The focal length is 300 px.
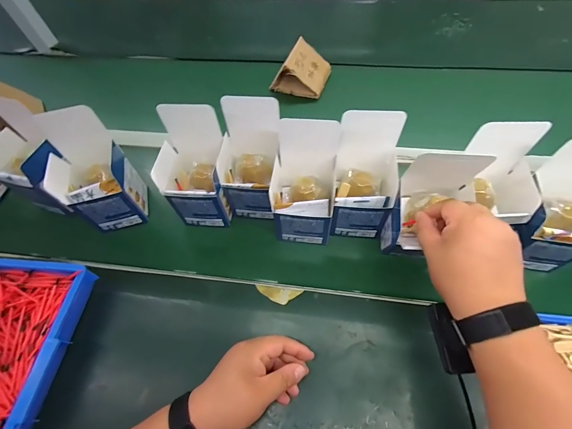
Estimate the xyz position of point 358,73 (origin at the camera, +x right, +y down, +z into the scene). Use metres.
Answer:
(0.172, -0.337, 0.706)

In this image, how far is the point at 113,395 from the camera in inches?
15.16

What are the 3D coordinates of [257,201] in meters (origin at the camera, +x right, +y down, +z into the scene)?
(-0.045, -0.021, 0.462)

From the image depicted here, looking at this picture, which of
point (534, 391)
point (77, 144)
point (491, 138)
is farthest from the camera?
point (77, 144)

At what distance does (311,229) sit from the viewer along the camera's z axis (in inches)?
17.10

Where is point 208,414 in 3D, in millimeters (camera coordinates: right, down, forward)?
(-79, 203, 299)

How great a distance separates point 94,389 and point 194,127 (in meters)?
0.389

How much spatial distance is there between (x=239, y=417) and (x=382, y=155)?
36.4cm

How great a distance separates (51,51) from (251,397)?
109.3 cm

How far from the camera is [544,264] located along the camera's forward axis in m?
0.420

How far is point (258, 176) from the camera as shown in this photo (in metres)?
0.460

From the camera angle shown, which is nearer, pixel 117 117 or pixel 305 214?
pixel 305 214

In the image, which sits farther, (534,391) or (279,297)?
(279,297)

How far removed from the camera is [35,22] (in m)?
0.804

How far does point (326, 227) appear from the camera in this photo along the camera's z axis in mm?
432

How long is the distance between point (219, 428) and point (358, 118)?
383mm

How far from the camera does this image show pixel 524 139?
369 millimetres

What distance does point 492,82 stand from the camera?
698mm

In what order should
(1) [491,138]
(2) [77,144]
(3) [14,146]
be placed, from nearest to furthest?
(1) [491,138]
(2) [77,144]
(3) [14,146]

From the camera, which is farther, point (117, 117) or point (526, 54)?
point (117, 117)

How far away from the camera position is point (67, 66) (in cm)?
100.8

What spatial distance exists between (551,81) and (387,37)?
1.238 feet

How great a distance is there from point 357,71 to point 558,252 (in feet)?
1.760
